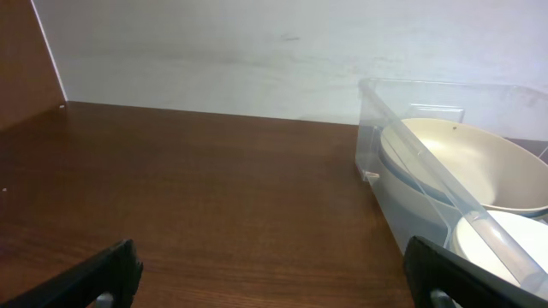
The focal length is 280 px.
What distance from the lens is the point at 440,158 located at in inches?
16.94

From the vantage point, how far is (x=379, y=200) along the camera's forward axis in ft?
1.27

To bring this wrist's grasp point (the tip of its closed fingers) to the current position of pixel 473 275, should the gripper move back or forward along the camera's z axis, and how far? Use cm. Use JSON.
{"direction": "back", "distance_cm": 2.9}

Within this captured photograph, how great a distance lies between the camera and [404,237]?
321 millimetres

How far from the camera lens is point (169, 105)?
0.64m

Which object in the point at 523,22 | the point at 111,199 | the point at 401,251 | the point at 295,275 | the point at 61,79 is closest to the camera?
the point at 295,275

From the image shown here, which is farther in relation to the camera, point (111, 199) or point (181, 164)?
point (181, 164)

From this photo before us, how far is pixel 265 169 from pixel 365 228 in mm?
176

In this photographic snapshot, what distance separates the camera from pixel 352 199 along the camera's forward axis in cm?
39.2

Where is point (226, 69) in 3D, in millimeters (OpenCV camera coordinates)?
(-103, -180, 588)

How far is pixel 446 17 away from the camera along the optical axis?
1.638ft

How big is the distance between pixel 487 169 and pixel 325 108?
1.022 feet

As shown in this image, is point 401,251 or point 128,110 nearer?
point 401,251

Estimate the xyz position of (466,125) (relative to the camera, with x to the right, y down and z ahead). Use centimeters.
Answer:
(30.1, -4.6, 43.3)

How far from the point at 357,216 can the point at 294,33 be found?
36.9 centimetres

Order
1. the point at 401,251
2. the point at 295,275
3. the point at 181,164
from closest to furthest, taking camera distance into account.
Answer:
the point at 295,275 → the point at 401,251 → the point at 181,164

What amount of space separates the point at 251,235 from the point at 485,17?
0.56 metres

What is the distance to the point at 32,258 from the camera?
28.4 centimetres

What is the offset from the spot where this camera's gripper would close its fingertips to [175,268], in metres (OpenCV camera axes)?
(-0.100, 0.083, 0.188)

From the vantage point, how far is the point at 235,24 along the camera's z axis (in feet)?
1.78

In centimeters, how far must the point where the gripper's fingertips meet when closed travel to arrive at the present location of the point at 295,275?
20.9

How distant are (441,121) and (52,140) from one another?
66.8cm

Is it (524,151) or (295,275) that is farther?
(524,151)

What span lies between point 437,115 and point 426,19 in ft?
0.61

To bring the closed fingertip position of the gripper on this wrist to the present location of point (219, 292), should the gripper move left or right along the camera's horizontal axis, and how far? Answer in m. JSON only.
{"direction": "left", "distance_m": 0.052}

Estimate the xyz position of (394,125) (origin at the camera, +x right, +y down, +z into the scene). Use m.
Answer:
(0.128, -0.032, 0.298)

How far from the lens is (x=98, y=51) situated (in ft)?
1.95
